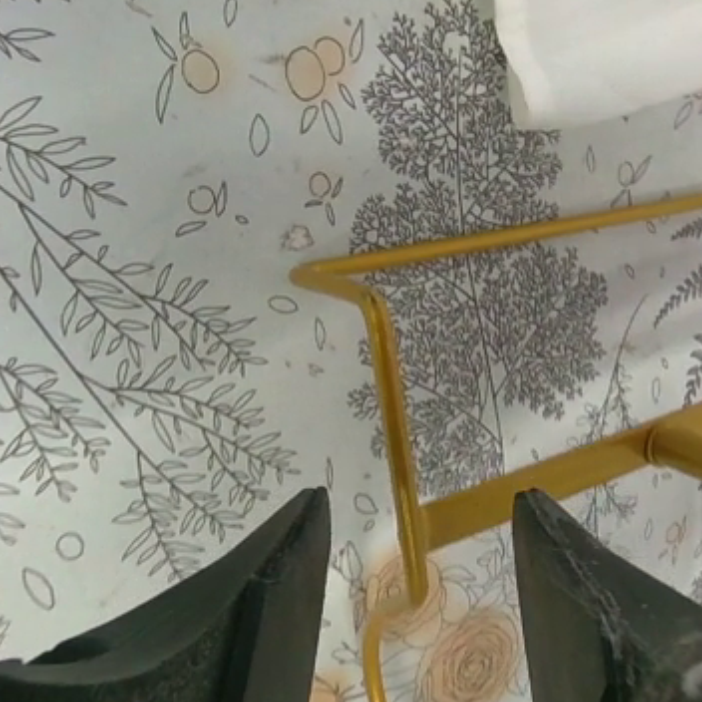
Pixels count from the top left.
**Question:** Is the white cloth at [625, 16] to your left, gripper-wise?
**Answer:** No.

**Question:** Along the gripper's forward direction, how far do the fingertips have left to the white cloth at [625, 16]?
**Answer:** Around 115 mm.

